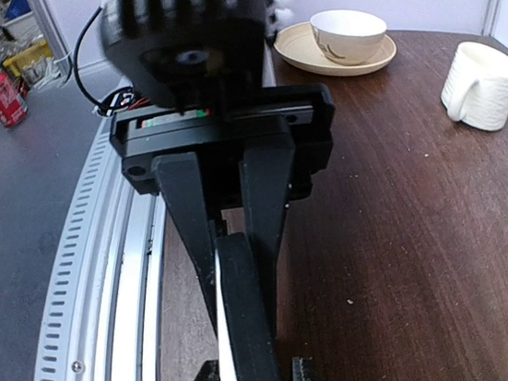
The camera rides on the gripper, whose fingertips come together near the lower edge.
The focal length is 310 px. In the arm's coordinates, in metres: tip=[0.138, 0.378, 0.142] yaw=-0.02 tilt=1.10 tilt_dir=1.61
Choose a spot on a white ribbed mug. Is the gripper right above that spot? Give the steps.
White ribbed mug: at (483, 78)
Where the gripper would land: (262, 375)
Offset right in the picture: about 0.264 m
Offset up in the picture: about 0.277 m
Picture right, in the arm's axes = (cos(yaw), sin(yaw)) = (cos(-0.02), sin(-0.02)) = (1.000, -0.020)
Picture up, in the arm's axes = (-sin(yaw), cos(yaw)) = (0.020, 1.000)
Move = offset right * picture right + offset up * picture up = 0.264 * (1.000, -0.020) + 0.277 * (0.020, 1.000) = (0.270, 0.272) m
Goal = tip + move = (0.138, 0.378) + (0.270, 0.272) = (0.408, 0.650) m
Length of the move = sqrt(0.270^2 + 0.272^2) = 0.383 m
Lined up (within 0.02 m)? 0.383 >= 0.02, so no
